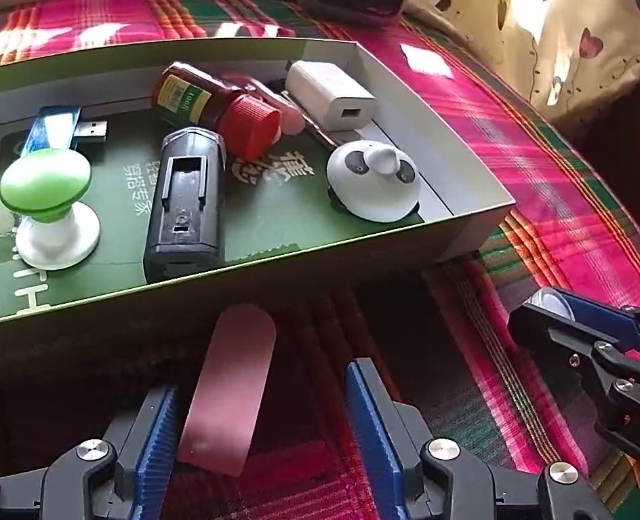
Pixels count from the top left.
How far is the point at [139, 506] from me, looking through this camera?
Approx. 6.4 centimetres.

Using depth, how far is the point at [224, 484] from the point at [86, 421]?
Approx. 4.6 centimetres.

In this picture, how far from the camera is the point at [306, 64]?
Approx. 20.9 centimetres.

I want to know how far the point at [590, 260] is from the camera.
Approx. 24.4 centimetres.

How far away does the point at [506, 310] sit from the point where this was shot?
Approx. 18.7 centimetres.

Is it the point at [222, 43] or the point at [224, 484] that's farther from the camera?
The point at [222, 43].

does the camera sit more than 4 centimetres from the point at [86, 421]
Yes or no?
Yes.

